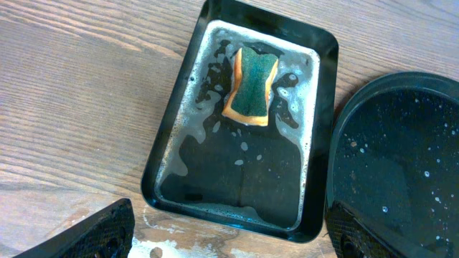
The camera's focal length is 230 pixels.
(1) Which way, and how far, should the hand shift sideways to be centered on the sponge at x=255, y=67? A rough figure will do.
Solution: The lateral move that lines the hand up with the sponge at x=255, y=67 is 3 cm right.
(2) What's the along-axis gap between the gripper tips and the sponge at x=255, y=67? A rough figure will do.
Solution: The remaining forward travel before the fingers are even with the sponge at x=255, y=67 is 22 cm.
